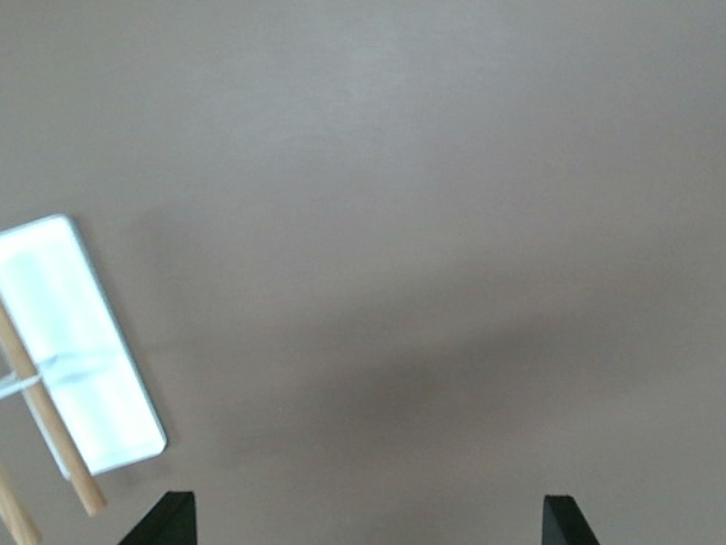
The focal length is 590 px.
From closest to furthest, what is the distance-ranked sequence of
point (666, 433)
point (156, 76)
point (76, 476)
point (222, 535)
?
point (76, 476) < point (156, 76) < point (666, 433) < point (222, 535)

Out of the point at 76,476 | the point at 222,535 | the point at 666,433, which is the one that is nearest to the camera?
the point at 76,476

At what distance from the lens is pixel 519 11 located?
19.36 inches

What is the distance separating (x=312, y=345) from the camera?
55.8 centimetres

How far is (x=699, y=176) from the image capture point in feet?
1.664

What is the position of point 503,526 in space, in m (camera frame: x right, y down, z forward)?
(0.144, 0.259, 0.583)

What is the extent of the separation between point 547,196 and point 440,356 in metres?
0.179

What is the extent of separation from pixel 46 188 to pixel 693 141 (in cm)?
57.8

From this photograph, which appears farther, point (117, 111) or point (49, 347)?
point (49, 347)

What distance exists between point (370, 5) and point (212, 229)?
23.8cm

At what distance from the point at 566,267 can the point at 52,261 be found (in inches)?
18.41

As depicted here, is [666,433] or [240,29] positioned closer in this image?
[240,29]

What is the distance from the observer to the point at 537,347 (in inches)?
21.48

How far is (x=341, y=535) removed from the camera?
594 mm

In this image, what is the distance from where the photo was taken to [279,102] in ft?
1.699

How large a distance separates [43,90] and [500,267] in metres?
0.429

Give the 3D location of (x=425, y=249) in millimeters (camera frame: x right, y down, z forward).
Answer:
(58, -21, 535)

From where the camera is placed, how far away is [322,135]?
1.709 feet

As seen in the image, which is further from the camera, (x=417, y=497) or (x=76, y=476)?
(x=417, y=497)

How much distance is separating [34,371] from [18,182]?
179 millimetres

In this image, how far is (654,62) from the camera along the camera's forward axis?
1.615ft

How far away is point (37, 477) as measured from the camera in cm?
59.9

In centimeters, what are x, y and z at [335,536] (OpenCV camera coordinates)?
(-2.7, 27.0, 59.5)
